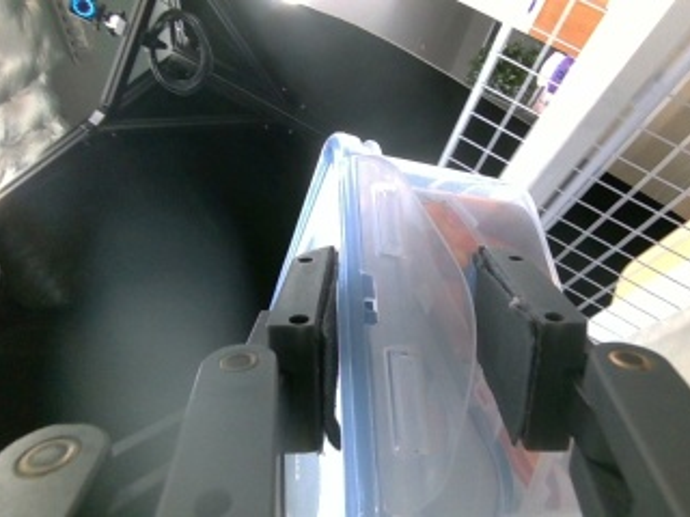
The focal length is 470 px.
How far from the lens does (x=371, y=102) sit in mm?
1508

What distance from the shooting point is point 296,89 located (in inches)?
63.76

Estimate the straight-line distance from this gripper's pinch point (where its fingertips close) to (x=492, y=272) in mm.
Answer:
25

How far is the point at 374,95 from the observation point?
4.887ft

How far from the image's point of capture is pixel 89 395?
1257mm

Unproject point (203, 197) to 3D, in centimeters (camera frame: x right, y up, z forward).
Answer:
(-47.9, 21.0, 161.6)

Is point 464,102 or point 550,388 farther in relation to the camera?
point 464,102

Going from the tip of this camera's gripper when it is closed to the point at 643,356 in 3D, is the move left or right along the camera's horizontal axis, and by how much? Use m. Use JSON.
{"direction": "right", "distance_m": 0.031}

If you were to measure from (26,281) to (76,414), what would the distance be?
40.2 cm

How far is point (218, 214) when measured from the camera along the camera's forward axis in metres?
1.612

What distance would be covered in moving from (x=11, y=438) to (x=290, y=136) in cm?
122.1

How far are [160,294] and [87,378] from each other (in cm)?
30.1

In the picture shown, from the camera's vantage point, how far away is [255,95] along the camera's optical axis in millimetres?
1652

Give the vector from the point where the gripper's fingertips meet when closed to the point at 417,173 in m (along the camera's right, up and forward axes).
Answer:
(0.008, 0.032, 0.027)

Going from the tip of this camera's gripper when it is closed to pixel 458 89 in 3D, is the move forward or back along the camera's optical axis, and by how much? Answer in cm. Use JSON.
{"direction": "forward", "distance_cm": 122.9}

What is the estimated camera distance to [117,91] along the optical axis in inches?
59.64

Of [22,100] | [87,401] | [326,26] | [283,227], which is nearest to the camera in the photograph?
[87,401]

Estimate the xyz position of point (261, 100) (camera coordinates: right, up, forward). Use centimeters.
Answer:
(-28.8, 55.5, 164.9)

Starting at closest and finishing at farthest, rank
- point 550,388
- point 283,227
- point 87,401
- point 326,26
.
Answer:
point 550,388
point 87,401
point 326,26
point 283,227

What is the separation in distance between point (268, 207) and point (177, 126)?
0.414m

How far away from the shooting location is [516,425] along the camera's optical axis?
7.8 cm

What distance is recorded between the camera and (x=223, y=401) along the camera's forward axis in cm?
6.3

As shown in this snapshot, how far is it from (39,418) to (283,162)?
107.7 centimetres

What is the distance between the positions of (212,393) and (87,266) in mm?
1529

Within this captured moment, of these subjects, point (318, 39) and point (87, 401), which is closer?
point (87, 401)

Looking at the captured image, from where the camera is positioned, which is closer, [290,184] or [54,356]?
[54,356]

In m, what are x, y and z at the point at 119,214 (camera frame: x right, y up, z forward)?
(-0.704, 0.139, 1.495)
